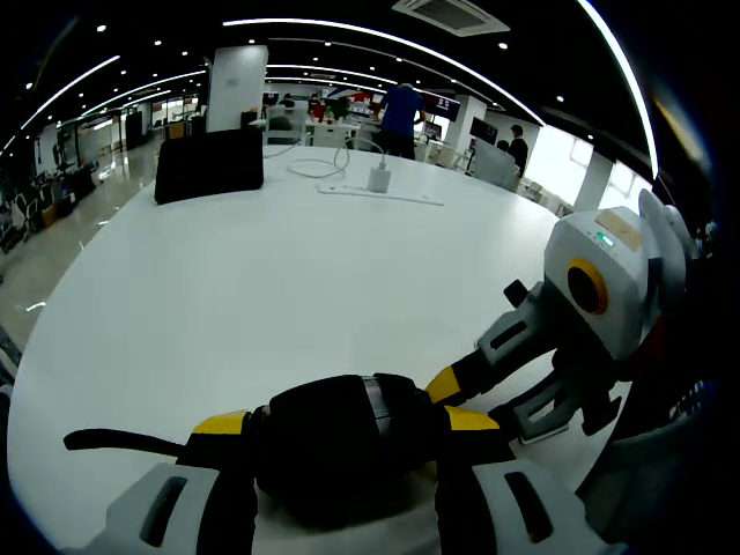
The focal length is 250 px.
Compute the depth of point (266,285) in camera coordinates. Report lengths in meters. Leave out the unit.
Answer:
0.234
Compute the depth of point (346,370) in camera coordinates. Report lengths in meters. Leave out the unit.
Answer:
0.181
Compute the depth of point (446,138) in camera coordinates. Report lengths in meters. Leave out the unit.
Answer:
5.005
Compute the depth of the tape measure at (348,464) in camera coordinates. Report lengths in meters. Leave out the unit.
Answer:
0.067
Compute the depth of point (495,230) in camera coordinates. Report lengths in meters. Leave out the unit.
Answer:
0.507
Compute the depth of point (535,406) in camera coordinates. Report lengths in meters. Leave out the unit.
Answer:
0.102
